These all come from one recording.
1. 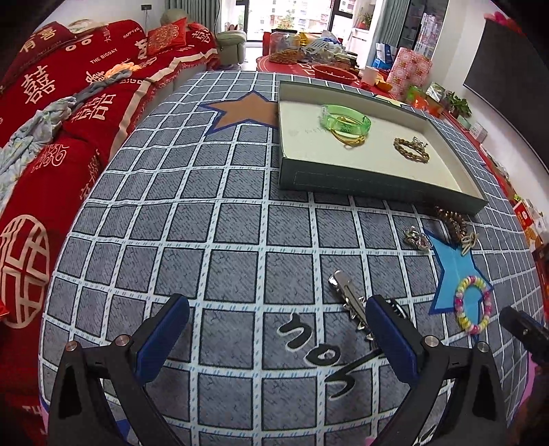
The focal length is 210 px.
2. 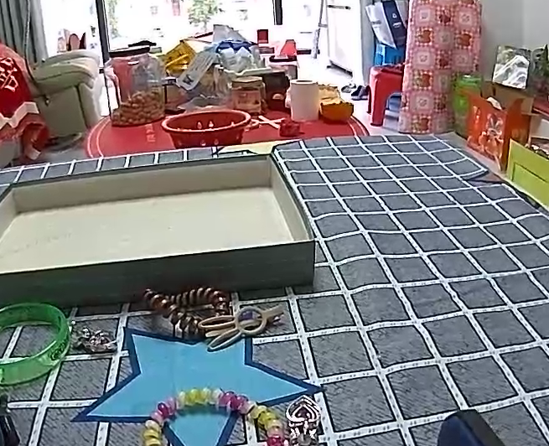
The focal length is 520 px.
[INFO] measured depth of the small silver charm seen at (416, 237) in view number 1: 16.7 cm.
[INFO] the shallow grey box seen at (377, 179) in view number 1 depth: 16.5 cm.
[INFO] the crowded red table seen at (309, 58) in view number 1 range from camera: 89.0 cm.
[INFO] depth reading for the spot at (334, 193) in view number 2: 54.2 cm.
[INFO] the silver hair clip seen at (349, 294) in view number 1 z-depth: 13.8 cm.
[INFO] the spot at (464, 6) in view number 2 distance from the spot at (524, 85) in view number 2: 52.1 cm.
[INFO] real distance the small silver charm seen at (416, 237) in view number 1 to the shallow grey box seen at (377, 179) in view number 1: 6.7 cm.
